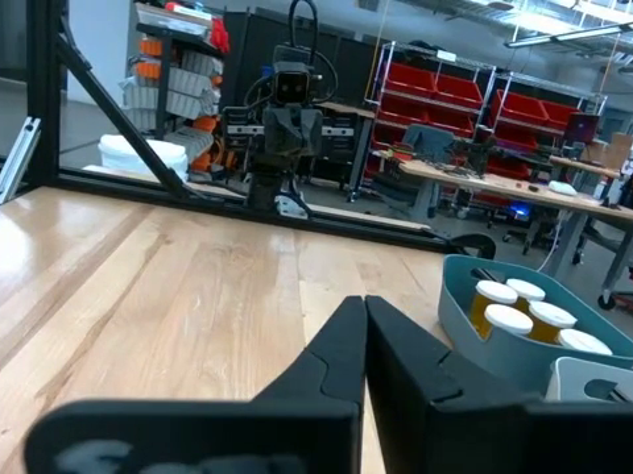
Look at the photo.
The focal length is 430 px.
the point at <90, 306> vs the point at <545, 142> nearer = The point at <90, 306>.
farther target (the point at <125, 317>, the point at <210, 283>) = The point at <210, 283>.
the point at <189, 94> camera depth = 265.7 centimeters.
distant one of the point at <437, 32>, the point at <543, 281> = The point at <437, 32>.
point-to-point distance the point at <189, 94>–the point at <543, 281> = 256.4 centimeters.
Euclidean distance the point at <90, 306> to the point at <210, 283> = 13.3 centimeters.
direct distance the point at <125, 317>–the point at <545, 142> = 474.8 centimeters.
